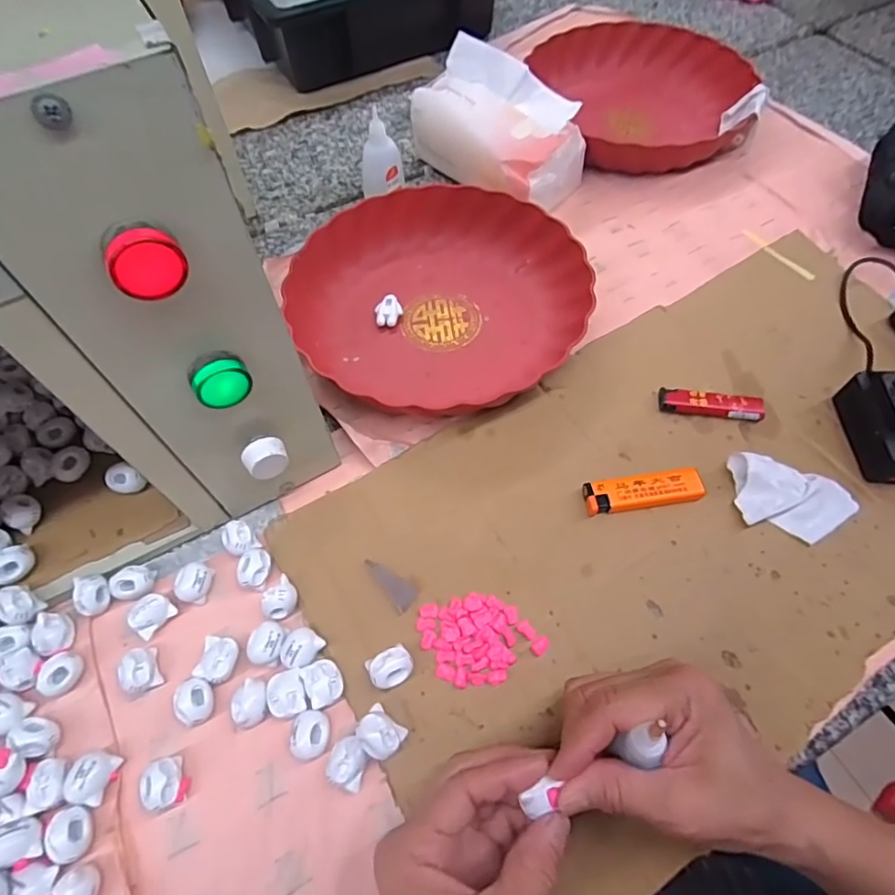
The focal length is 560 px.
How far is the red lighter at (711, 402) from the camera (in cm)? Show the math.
Edges: (658, 399), (765, 411)
Real size ≈ 8.1 cm
Size in the image = sqrt((765 - 658)^2 + (411 - 399)^2) = 108 px
Distance = focal length * real size / size in the image = 560 * 8.1 / 108 = 42.0 cm
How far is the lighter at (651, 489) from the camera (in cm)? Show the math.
Edges: (584, 500), (702, 482)
Real size ≈ 8.3 cm
Size in the image = sqrt((702 - 584)^2 + (500 - 482)^2) = 119 px
Distance = focal length * real size / size in the image = 560 * 8.3 / 119 = 39.1 cm
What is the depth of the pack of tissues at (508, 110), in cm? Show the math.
Edges: (417, 88), (573, 191)
Real size ≈ 18.2 cm
Size in the image = sqrt((573 - 417)^2 + (191 - 88)^2) = 187 px
Distance = focal length * real size / size in the image = 560 * 18.2 / 187 = 54.5 cm
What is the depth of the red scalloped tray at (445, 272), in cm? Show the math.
Edges: (281, 298), (596, 298)
Real size ≈ 26.3 cm
Size in the image = 596 - 281 = 315 px
Distance = focal length * real size / size in the image = 560 * 26.3 / 315 = 46.8 cm
